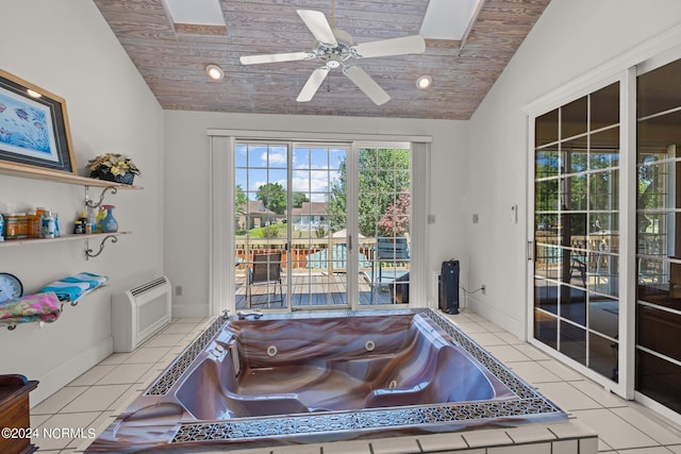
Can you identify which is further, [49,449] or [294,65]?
[294,65]

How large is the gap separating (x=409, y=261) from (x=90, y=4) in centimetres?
381

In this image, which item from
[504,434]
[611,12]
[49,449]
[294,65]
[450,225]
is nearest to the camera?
[504,434]

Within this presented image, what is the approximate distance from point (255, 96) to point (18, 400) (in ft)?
9.90

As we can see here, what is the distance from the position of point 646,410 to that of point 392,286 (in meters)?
2.48

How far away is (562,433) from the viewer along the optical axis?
1.30 metres

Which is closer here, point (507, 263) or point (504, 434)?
point (504, 434)

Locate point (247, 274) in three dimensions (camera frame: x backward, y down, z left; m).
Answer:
(-3.86, 0.57, 1.11)

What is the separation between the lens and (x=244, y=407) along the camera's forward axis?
206 cm

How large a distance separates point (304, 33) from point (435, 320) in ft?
8.91

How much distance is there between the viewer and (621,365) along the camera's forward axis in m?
2.05

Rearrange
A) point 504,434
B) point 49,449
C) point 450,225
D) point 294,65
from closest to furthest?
point 504,434 < point 49,449 < point 294,65 < point 450,225

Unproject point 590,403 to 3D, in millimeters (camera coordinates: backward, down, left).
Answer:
(-1986, 1079, -1524)

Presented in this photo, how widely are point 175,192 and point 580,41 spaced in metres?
3.94

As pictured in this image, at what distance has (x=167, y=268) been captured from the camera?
3645mm

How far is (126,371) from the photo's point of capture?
7.78 ft

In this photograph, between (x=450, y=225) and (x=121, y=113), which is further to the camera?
(x=450, y=225)

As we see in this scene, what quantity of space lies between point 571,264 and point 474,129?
78.0 inches

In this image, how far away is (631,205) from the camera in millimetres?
2023

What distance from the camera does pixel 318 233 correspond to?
3947 millimetres

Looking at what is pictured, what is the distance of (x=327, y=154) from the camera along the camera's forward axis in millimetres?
3926

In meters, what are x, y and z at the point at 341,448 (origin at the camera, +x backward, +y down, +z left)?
(-1.23, 0.84, 0.00)

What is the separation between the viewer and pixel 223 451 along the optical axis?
1200 millimetres
